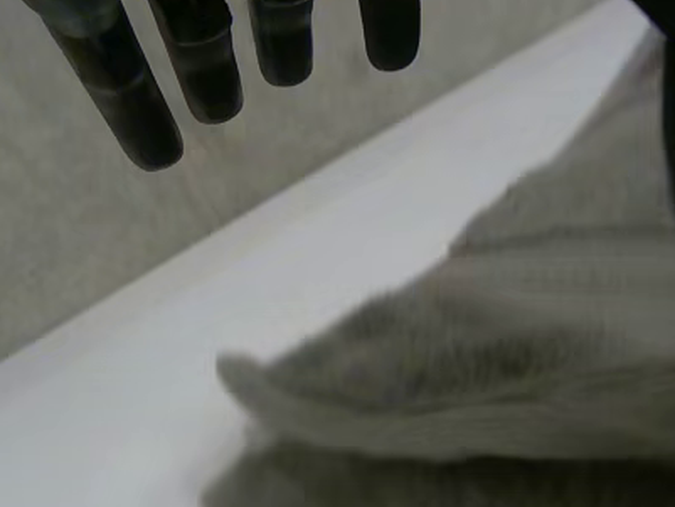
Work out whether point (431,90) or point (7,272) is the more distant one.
point (431,90)
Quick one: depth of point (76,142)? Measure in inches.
23.9 inches
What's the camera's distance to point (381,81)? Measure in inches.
28.4 inches
